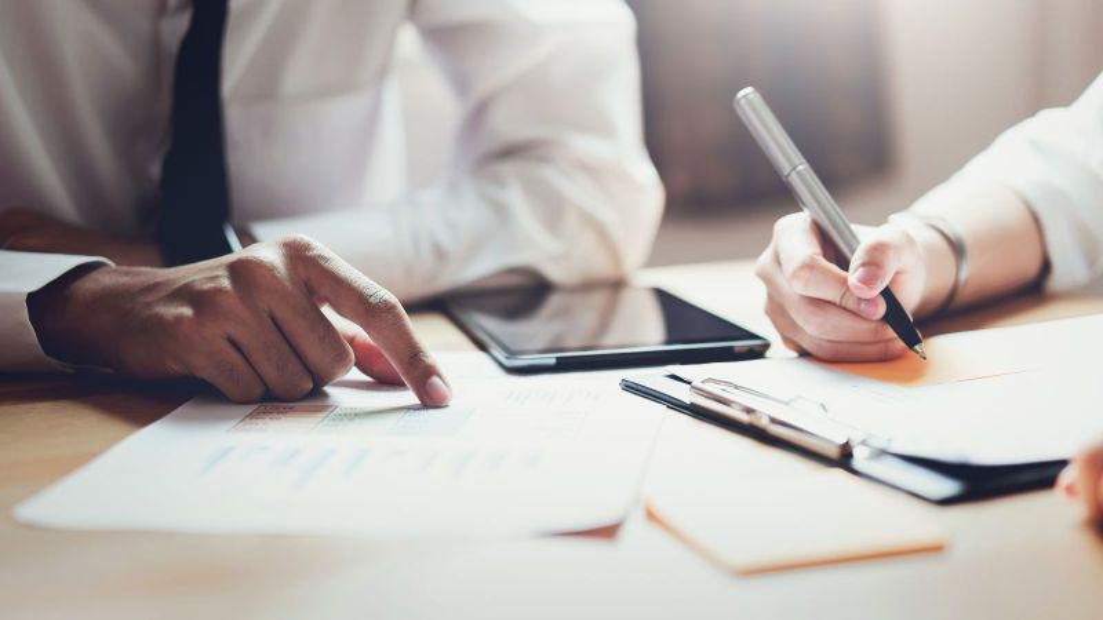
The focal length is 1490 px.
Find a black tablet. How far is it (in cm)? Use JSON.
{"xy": [596, 329], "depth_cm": 74.0}
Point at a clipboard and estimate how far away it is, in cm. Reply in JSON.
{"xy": [836, 440], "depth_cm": 52.2}
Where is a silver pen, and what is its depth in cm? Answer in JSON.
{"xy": [816, 200], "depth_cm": 67.0}
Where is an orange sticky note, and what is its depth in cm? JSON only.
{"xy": [796, 522], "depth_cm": 46.9}
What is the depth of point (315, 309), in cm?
62.6
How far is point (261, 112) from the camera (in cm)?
96.3
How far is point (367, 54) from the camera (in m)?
0.993
